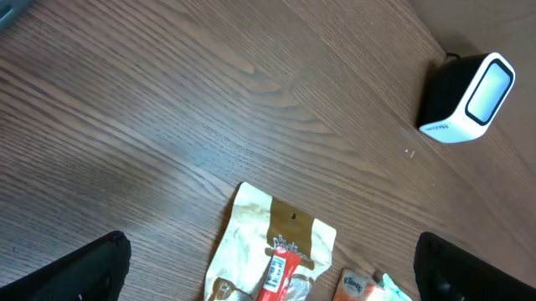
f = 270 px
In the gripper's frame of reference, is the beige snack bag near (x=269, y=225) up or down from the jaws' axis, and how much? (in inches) 4.9 in down
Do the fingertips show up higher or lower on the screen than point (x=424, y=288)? higher
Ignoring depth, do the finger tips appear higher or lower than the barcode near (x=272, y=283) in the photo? higher
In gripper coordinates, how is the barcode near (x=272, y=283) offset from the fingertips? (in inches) 0.2 in right / 6.5 in down / 4.4 in forward
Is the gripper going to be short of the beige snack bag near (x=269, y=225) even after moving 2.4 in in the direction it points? yep
